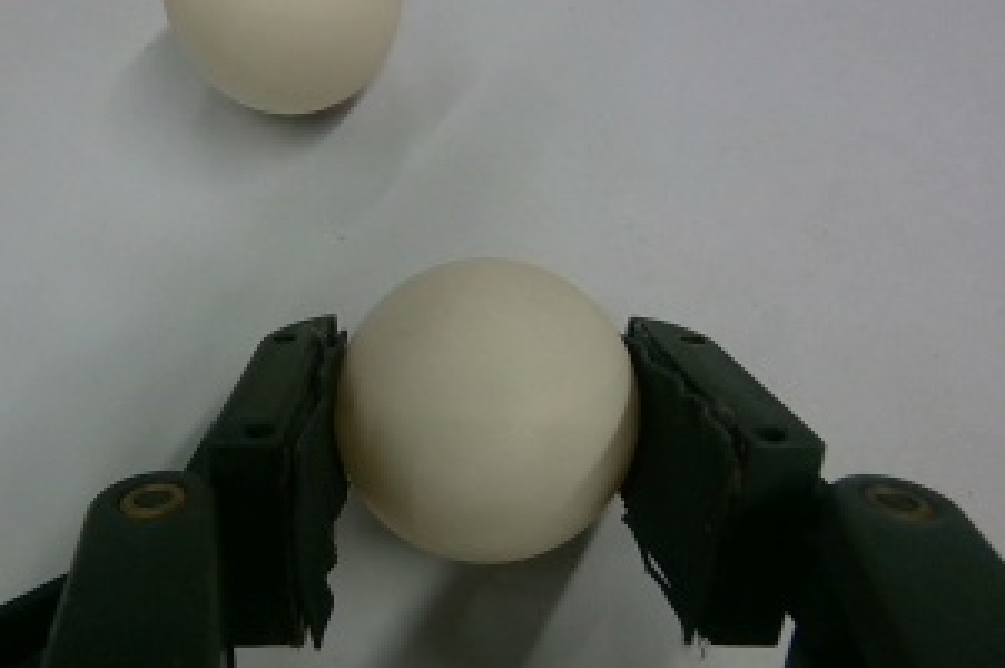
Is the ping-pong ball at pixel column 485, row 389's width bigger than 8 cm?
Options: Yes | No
No
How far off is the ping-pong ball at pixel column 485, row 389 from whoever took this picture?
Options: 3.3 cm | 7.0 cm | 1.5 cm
7.0 cm
